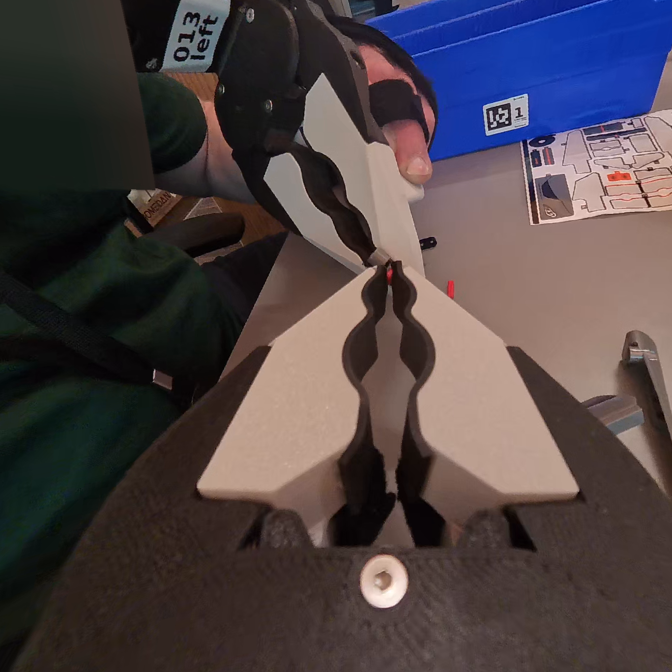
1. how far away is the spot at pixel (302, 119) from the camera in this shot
about 19.6 centimetres
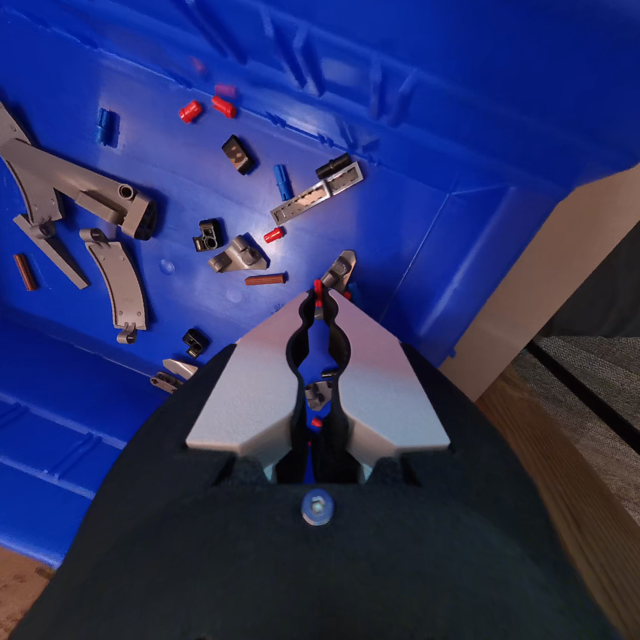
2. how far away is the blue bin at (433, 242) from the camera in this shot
about 12.1 centimetres
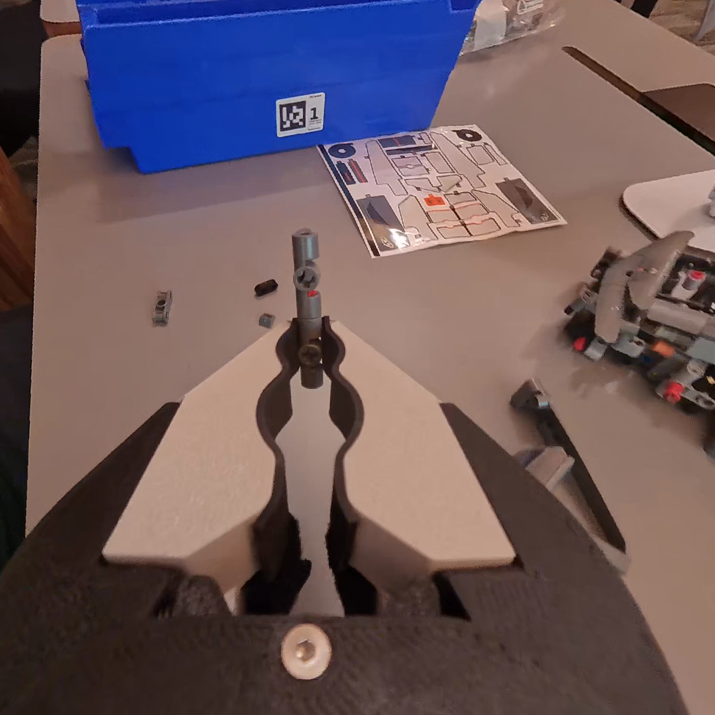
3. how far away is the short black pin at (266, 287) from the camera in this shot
about 26.6 centimetres
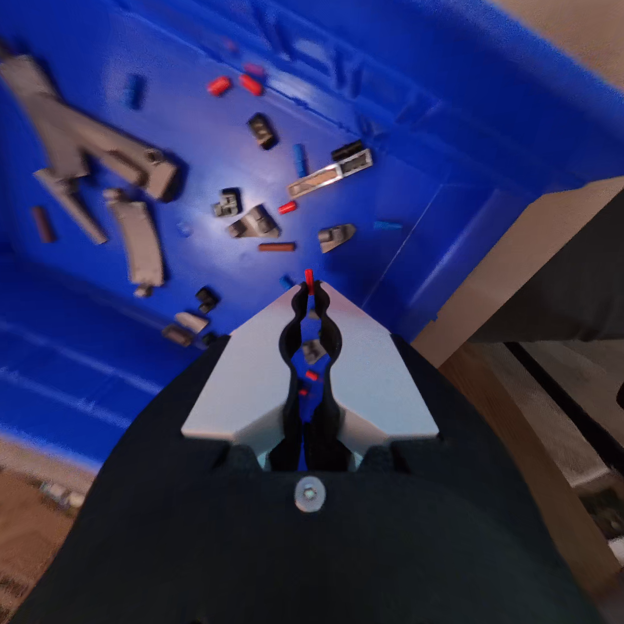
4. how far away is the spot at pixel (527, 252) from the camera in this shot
about 15.4 centimetres
